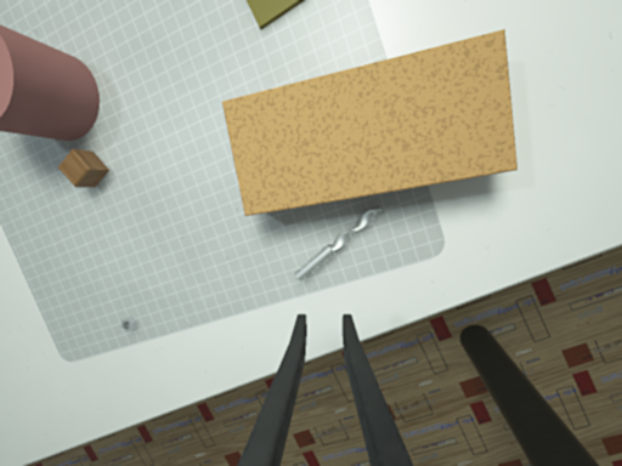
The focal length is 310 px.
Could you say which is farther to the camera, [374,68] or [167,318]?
[167,318]

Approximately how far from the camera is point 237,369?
0.230 meters

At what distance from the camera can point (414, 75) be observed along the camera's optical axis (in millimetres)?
149

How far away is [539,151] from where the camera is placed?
6.80 inches

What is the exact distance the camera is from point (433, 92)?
0.148m

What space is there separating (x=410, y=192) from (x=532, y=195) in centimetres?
6.8

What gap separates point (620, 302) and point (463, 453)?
25.50 inches

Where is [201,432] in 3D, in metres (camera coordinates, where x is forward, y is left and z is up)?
(1.169, 0.417, -0.759)

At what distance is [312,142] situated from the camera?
6.38 inches

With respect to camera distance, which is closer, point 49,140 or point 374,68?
point 374,68

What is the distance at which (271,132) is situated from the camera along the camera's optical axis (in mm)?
165

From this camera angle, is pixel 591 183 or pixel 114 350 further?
pixel 114 350

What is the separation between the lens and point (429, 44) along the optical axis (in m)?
0.174

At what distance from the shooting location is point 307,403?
106.8 cm

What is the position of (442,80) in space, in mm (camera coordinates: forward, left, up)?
(147, -63, 73)

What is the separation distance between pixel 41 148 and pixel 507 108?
0.305m

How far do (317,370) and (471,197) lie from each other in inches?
38.98
